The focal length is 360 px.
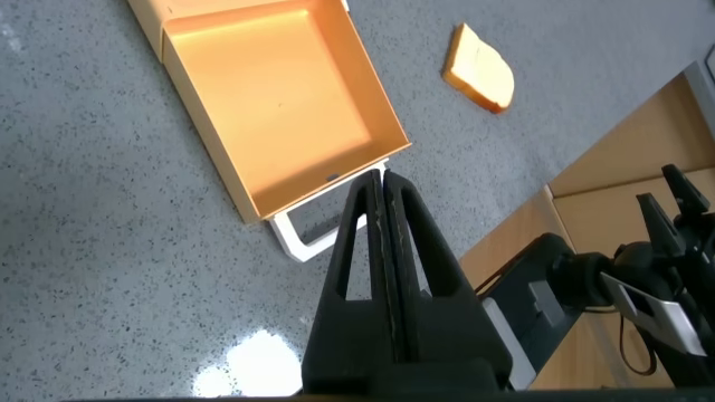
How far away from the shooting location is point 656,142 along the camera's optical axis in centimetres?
144.2

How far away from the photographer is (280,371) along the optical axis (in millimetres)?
356

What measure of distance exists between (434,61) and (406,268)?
52.1 cm

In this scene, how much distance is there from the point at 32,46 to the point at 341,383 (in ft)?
1.311

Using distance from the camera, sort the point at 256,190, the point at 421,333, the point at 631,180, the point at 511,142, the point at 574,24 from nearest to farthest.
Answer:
the point at 421,333 < the point at 256,190 < the point at 511,142 < the point at 574,24 < the point at 631,180

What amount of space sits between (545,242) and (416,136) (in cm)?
32.4

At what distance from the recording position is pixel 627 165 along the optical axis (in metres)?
1.551

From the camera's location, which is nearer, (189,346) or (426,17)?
(189,346)

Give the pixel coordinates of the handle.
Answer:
[302, 228]

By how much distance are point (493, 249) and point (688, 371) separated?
0.304 metres

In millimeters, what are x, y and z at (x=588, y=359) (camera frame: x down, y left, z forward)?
(828, -1234, 1855)

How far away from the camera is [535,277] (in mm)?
591

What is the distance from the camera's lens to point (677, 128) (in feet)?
4.503

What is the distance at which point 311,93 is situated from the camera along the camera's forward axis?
1.407ft

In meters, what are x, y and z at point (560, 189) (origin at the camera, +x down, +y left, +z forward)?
(-0.052, -1.058, 1.810)

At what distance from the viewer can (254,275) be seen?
1.185 ft

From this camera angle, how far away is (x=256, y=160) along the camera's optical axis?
38.3 cm

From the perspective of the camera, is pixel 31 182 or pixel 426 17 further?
pixel 426 17
